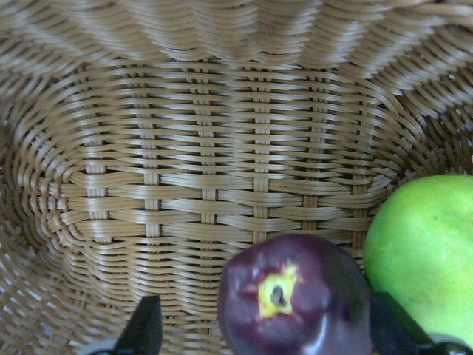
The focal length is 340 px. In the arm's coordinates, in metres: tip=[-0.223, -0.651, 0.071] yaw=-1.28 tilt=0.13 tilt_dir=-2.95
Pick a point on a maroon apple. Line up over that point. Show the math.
Maroon apple: pixel (294, 292)
Going straight down, the gripper lands at: (263, 301)
Offset right in the image ≈ 0.013 m
Offset up in the image ≈ 0.012 m
Image right, in the arm's axes = (cos(yaw), sin(yaw)) = (cos(-1.28), sin(-1.28)) = (0.287, -0.958)
Image up, in the arm's axes = (-sin(yaw), cos(yaw)) = (0.958, 0.287)
Move = offset right × image right + offset up × image up = 0.013 × (0.287, -0.958) + 0.012 × (0.958, 0.287) = (0.015, -0.009) m
New position = tip + move = (-0.223, -0.651) + (0.015, -0.009) = (-0.208, -0.660) m
Distance to move = √(0.015² + (-0.009)²) = 0.017 m
Lined up already (within 0.02 m)? 0.017 < 0.02, so yes
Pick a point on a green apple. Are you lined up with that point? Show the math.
Green apple: pixel (417, 251)
Going straight down, the gripper lands at: (263, 301)
Offset right in the image ≈ 0.070 m
Offset up in the image ≈ 0.023 m
Image right, in the arm's axes = (cos(yaw), sin(yaw)) = (cos(-1.28), sin(-1.28)) = (0.287, -0.958)
Image up, in the arm's axes = (-sin(yaw), cos(yaw)) = (0.958, 0.287)
Move = offset right × image right + offset up × image up = 0.070 × (0.287, -0.958) + 0.023 × (0.958, 0.287) = (0.042, -0.060) m
New position = tip + move = (-0.223, -0.651) + (0.042, -0.060) = (-0.181, -0.711) m
Distance to move = √(0.042² + (-0.060)²) = 0.073 m
Lined up (within 0.02 m)? 0.073 ≥ 0.02, so no
